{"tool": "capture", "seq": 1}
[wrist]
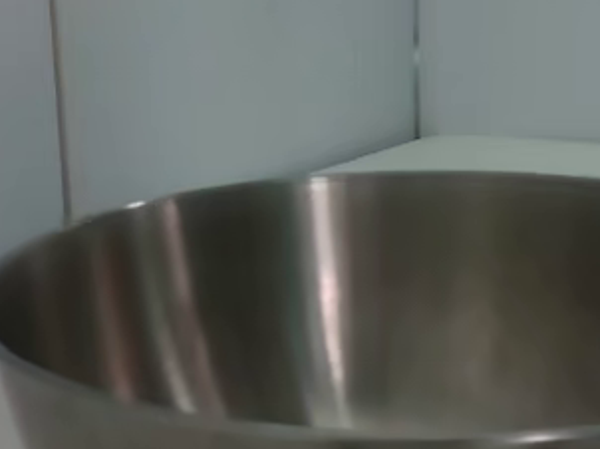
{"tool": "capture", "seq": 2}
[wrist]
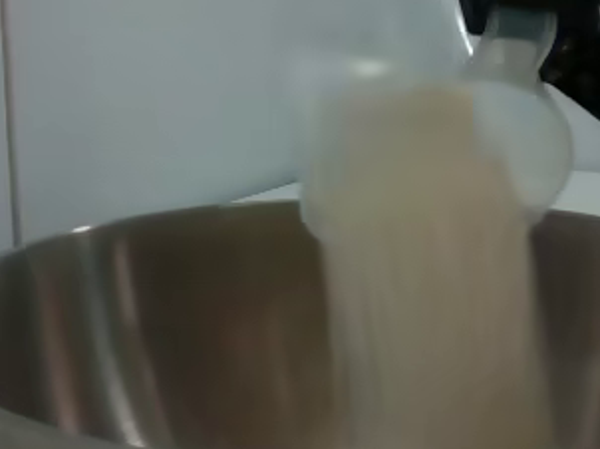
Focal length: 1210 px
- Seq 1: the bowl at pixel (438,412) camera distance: 40.0 cm
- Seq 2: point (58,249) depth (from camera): 35.9 cm
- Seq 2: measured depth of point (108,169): 74.7 cm
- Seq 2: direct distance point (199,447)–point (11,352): 8.1 cm
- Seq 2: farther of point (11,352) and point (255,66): Point (255,66)
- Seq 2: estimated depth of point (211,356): 39.1 cm
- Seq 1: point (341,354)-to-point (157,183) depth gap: 35.5 cm
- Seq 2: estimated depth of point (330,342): 40.6 cm
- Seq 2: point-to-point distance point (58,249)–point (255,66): 51.5 cm
